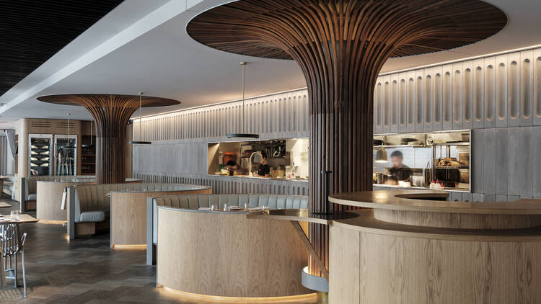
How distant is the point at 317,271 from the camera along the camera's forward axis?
5430 mm

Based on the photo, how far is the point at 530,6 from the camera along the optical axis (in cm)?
489

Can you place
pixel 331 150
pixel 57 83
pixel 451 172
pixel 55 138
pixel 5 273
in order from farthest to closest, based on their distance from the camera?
pixel 55 138
pixel 57 83
pixel 451 172
pixel 5 273
pixel 331 150

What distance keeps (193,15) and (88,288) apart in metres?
3.84

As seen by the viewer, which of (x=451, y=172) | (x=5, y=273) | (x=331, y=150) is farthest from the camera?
(x=451, y=172)

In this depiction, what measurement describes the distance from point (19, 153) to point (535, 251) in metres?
18.3

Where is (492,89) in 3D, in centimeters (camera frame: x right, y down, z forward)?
(347, -97, 742)

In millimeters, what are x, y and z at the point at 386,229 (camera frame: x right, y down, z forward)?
(929, 618, 3787)

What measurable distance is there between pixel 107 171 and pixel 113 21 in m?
6.39

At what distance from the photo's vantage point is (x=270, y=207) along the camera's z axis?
26.6ft

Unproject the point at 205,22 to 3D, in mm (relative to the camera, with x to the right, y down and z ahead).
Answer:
(-749, -1503, 5512)

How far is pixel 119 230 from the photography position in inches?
360

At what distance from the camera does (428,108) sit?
8359mm

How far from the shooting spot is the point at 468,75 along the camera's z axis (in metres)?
7.75

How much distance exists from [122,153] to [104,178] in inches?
31.6

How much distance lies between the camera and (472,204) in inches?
144

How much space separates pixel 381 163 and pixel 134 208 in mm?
4910

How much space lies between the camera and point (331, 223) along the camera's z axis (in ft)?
14.0

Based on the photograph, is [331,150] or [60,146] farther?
[60,146]

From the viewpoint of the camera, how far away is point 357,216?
452 cm

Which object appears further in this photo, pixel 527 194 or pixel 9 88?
pixel 9 88

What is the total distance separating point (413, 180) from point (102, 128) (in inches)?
305

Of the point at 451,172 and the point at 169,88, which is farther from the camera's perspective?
the point at 169,88
